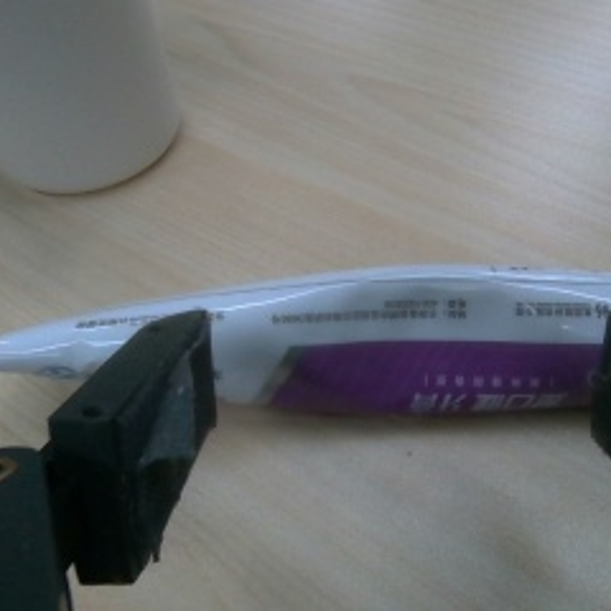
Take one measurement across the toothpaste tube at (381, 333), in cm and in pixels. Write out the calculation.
Actual size ≈ 3.4 cm
Edge pixels: (381, 271), (381, 411)
Size in pixels = 411 - 271 = 140 px
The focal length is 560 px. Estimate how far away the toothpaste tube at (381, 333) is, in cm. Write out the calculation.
Depth = focal length × actual size / size in pixels = 560 × 3.4 / 140 = 13.6 cm
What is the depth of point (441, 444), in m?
0.140
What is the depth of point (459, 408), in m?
0.135
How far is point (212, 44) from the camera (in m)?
0.256
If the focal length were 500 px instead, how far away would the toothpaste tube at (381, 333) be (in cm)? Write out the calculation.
Depth = focal length × actual size / size in pixels = 500 × 3.4 / 140 = 12.1 cm
